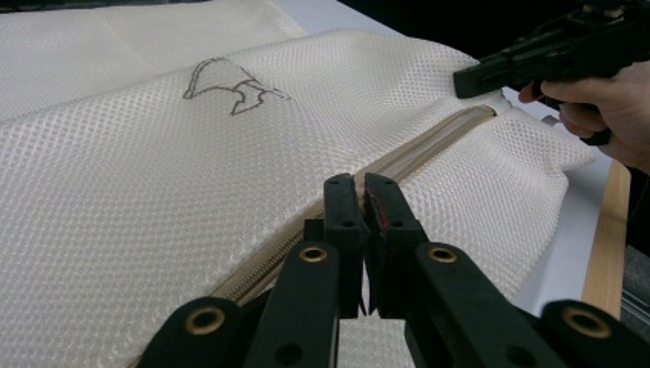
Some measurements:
Q1. Which one is farther, camera-wise: pixel x=189, y=310 or pixel x=449, y=78?
A1. pixel x=449, y=78

Q2. Need depth of pixel x=512, y=62 from the camera. In cm, please. Number only.
A2. 26.5

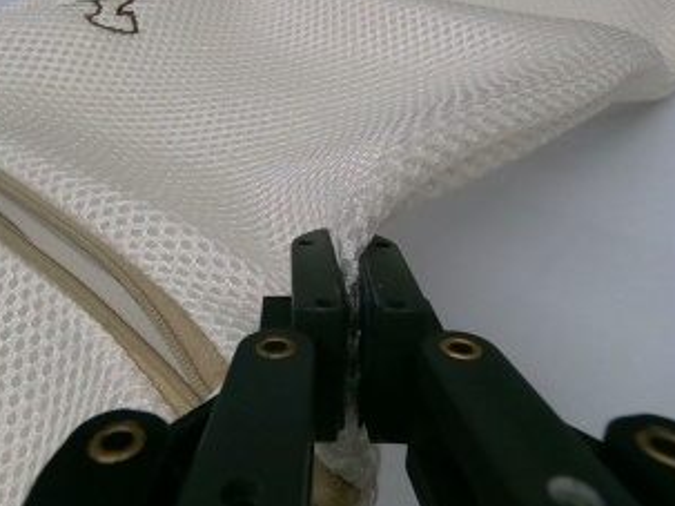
Q3. Which one is farther, camera-wise: the opened zipper at x=50, y=248 or pixel x=90, y=148?
A3. pixel x=90, y=148

Q4. Need depth of pixel x=636, y=458 from the camera. In cm, please. Number only.
A4. 5.7

